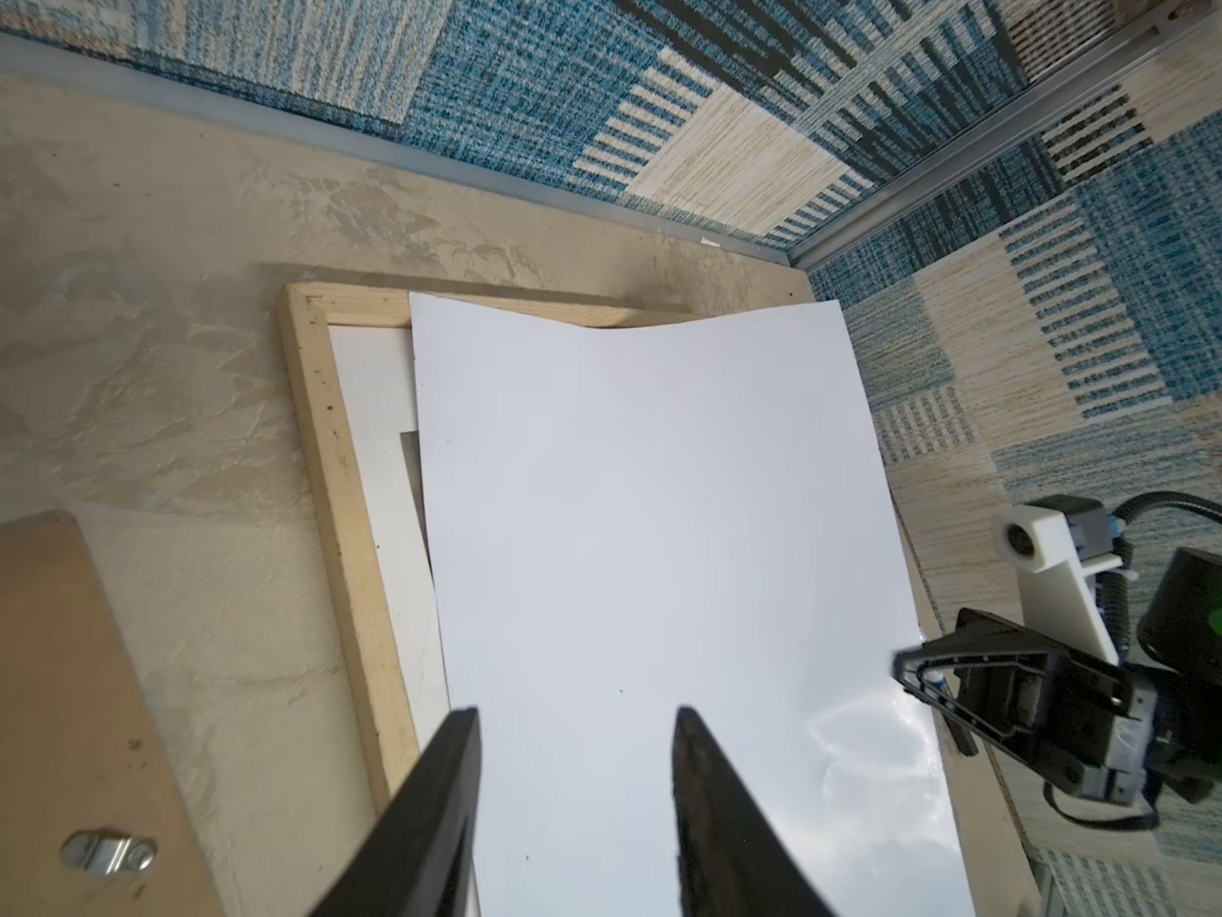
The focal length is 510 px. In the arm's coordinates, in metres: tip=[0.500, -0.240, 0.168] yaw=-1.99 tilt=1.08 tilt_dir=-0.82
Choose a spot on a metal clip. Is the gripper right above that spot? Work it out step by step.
Metal clip: at (100, 851)
Going straight down, the gripper lands at: (341, 734)
Gap right in the picture ≈ -0.063 m
Gap up in the picture ≈ -0.029 m
Picture right, in the arm's axes = (cos(yaw), sin(yaw)) = (cos(-1.99), sin(-1.99)) = (-0.407, -0.913)
Picture up, in the arm's axes = (-sin(yaw), cos(yaw)) = (0.913, -0.407)
Move = gap right × picture right + gap up × picture up = -0.063 × (-0.407, -0.913) + (-0.029) × (0.913, -0.407) = (-0.001, 0.069) m
Target = tip + move = (0.500, -0.240) + (-0.001, 0.069) = (0.499, -0.171) m
Length of the move = √((-0.001)² + 0.069²) = 0.069 m
Lined up (within 0.02 m)? 0.069 ≥ 0.02, so no
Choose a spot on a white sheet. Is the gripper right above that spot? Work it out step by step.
White sheet: at (665, 552)
Going straight down, the gripper lands at: (341, 734)
Gap right in the picture ≈ 0.167 m
Gap up in the picture ≈ 0.091 m
Picture right, in the arm's axes = (cos(yaw), sin(yaw)) = (cos(-1.99), sin(-1.99)) = (-0.407, -0.913)
Picture up, in the arm's axes = (-sin(yaw), cos(yaw)) = (0.913, -0.407)
Move = gap right × picture right + gap up × picture up = 0.167 × (-0.407, -0.913) + 0.091 × (0.913, -0.407) = (0.015, -0.190) m
Target = tip + move = (0.500, -0.240) + (0.015, -0.190) = (0.515, -0.430) m
Length of the move = √(0.015² + (-0.190)²) = 0.191 m
Lined up (within 0.02 m)? 0.191 ≥ 0.02, so no
